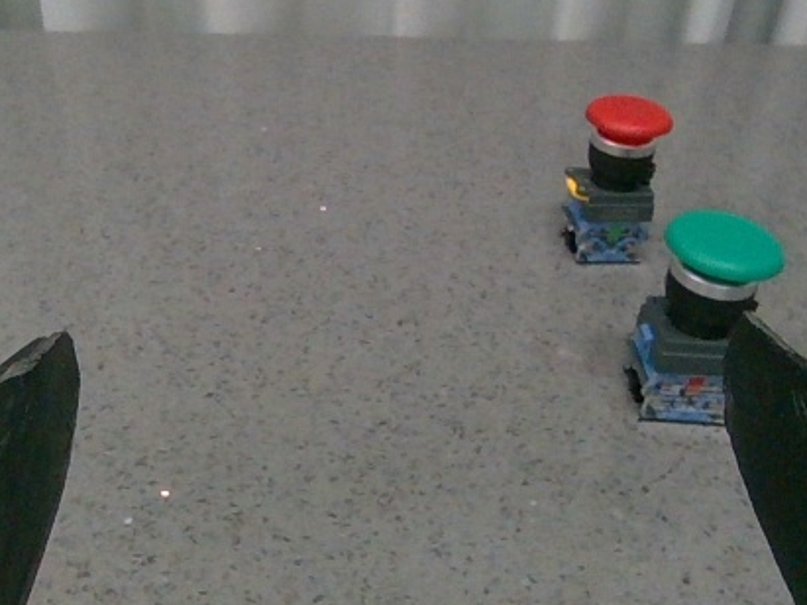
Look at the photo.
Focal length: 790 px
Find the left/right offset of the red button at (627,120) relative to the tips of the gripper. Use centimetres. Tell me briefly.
Roughly 13.3 centimetres right.
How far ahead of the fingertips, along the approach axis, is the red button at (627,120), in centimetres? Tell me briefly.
Close to 24.4 centimetres.
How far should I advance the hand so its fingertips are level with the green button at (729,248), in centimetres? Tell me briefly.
Something like 13.8 centimetres.
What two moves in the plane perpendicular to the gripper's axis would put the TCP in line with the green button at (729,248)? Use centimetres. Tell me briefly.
Go 13.0 centimetres right and 7.9 centimetres down.
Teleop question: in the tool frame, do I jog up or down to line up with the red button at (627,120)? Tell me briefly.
The gripper should go down.
